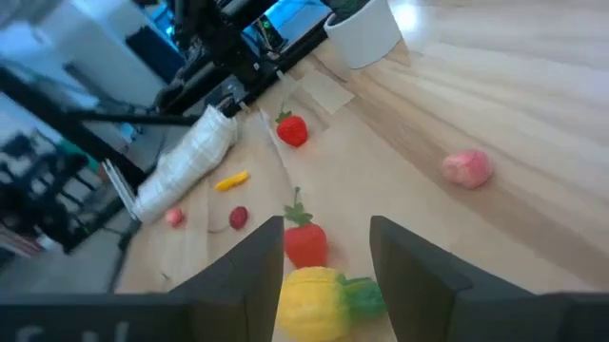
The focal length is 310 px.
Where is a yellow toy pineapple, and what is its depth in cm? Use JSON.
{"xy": [326, 302], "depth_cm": 19.5}
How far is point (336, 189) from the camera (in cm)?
32.5
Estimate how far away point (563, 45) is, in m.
0.270
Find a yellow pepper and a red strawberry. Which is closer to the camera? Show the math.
Yellow pepper: pixel (233, 180), depth: about 46.6 cm
Red strawberry: pixel (292, 133), depth: about 42.2 cm
Comparison: 42.2 < 46.6
Answer: red strawberry
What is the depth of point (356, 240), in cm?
26.4
